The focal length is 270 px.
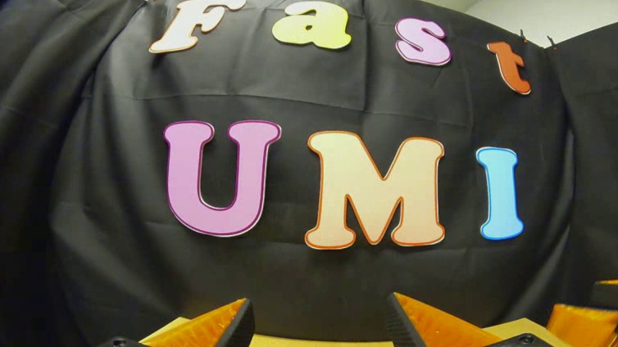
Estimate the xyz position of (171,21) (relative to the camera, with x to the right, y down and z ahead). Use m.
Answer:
(-0.480, -0.601, 0.669)

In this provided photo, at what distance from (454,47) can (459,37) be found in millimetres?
87

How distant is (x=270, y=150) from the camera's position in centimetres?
59.5

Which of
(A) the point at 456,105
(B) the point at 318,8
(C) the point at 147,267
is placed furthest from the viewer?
(B) the point at 318,8

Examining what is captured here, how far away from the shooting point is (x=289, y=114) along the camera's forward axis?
615 millimetres

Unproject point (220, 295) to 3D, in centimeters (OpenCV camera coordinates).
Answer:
(-23.0, 34.8, 57.1)

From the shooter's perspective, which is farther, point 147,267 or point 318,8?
point 318,8

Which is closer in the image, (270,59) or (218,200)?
(218,200)

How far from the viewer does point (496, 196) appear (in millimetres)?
570

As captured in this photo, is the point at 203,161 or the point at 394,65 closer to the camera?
the point at 203,161

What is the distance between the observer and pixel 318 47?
2.166ft

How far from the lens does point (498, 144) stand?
1.945 ft

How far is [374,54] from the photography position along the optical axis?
0.659m

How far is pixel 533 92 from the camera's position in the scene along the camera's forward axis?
61.9 cm

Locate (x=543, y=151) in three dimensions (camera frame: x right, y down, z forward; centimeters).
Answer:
(73.7, -9.1, 58.0)

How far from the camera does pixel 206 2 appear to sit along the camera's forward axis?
2.235 feet

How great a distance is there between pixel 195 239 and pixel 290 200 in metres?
0.261

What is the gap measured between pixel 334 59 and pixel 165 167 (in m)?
0.542

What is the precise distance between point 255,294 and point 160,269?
0.264 metres

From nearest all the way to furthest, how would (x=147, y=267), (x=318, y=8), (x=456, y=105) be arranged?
(x=147, y=267)
(x=456, y=105)
(x=318, y=8)

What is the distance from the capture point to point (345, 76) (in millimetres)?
637

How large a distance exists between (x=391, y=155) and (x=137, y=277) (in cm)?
75.3

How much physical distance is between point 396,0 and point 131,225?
1.144 metres
